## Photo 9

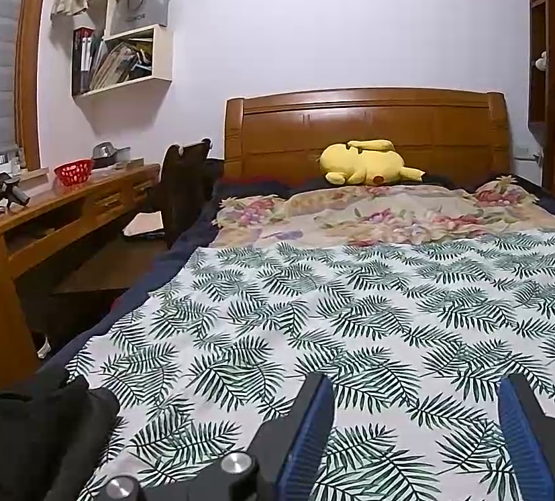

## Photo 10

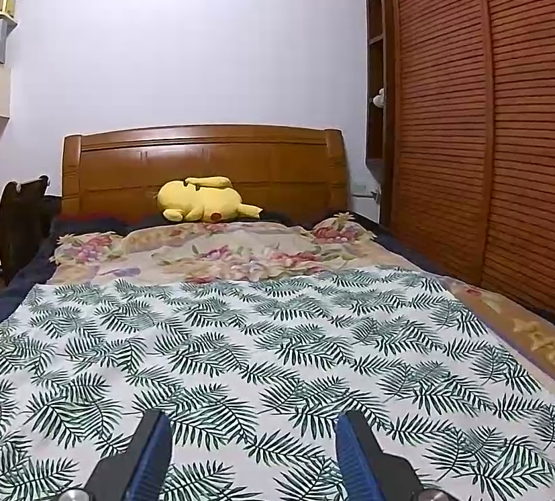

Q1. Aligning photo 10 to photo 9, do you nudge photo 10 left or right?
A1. Right.

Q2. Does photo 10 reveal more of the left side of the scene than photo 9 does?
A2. No.

